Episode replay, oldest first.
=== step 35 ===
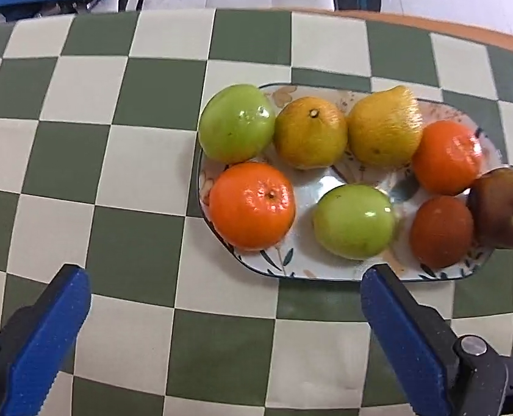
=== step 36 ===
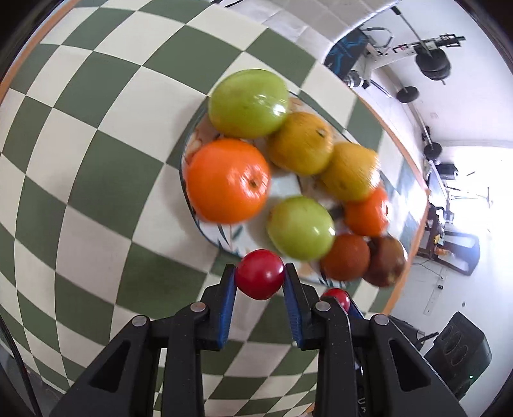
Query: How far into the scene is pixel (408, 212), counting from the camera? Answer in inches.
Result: 13
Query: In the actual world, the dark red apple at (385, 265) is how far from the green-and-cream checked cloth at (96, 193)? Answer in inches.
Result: 13
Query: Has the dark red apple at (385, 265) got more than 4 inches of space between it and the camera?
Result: yes
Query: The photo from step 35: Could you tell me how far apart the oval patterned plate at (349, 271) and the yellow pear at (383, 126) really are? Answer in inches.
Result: 4
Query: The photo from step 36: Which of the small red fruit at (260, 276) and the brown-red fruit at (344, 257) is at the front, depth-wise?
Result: small red fruit
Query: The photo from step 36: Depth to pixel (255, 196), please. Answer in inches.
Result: 6
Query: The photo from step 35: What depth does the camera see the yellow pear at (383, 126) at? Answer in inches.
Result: 10
